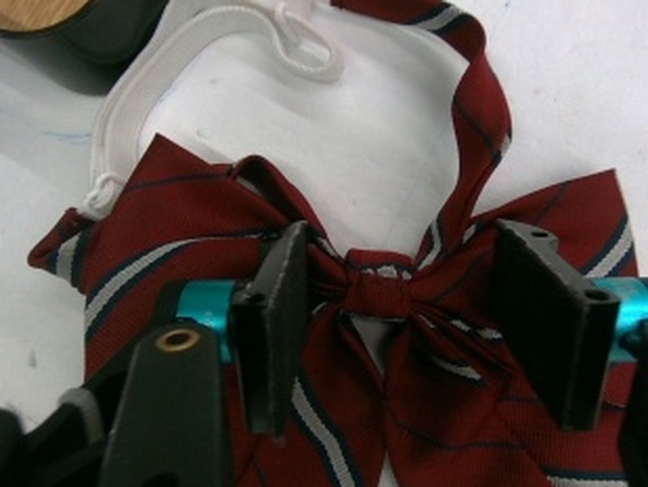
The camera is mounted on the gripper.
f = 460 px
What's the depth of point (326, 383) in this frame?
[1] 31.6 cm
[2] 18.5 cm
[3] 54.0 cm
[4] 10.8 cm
[4]

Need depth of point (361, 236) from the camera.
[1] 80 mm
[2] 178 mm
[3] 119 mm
[3]

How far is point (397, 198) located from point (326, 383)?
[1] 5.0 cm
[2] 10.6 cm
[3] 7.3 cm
[1]

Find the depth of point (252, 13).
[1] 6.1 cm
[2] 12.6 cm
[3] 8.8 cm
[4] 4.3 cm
[2]

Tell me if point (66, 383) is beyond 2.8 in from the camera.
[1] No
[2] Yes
[2]

